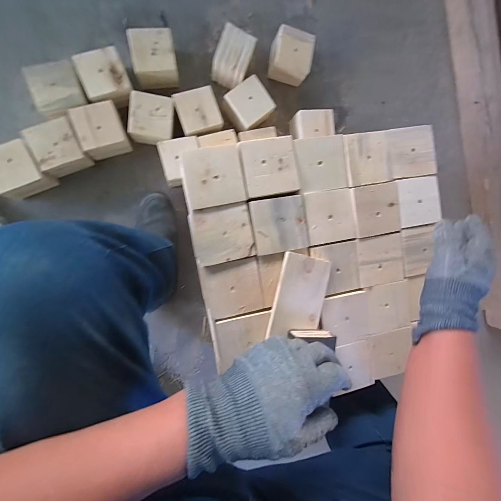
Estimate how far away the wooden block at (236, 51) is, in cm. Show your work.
Opposite edges: (242, 29), (222, 86)
Actual span ≈ 15.1 cm
Apparent span = √((242 - 222)² + (86 - 29)²) = 60 px
Focal length ≈ 270 px
Depth = focal length × actual span / apparent span = 270 × 15.1 / 60 = 68.0 cm
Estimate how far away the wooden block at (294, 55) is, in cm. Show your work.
Opposite edges: (300, 29), (282, 83)
Actual span ≈ 15.0 cm
Apparent span = √((300 - 282)² + (83 - 29)²) = 57 px
Depth = focal length × actual span / apparent span = 270 × 15.0 / 57 = 71.1 cm
